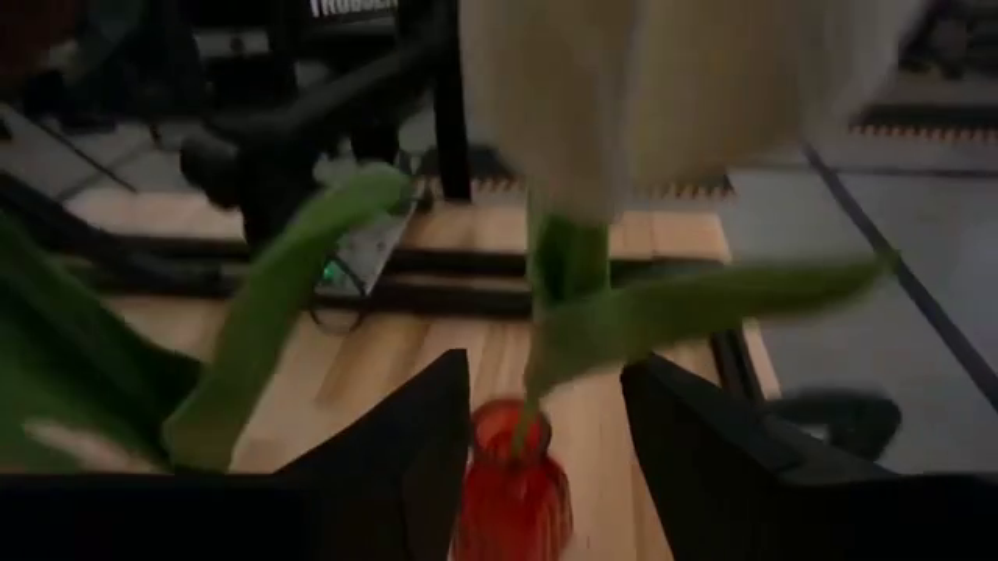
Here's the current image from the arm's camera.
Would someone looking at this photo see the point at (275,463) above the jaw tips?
no
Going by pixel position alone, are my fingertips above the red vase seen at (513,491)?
yes
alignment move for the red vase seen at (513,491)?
0.6 centimetres left; 11.3 centimetres down
